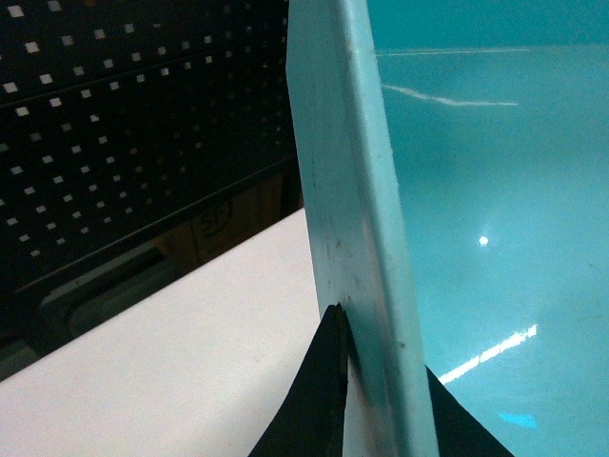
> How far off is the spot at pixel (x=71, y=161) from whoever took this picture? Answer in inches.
Roughly 20.3 in
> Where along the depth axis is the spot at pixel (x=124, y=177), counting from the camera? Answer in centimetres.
Roughly 58.8 cm
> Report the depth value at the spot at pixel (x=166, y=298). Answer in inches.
Roughly 16.4 in
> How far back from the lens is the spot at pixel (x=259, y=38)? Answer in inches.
Roughly 23.6 in
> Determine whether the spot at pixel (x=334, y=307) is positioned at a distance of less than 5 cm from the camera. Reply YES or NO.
NO
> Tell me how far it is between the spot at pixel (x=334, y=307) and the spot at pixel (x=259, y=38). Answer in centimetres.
Roughly 61.0 cm
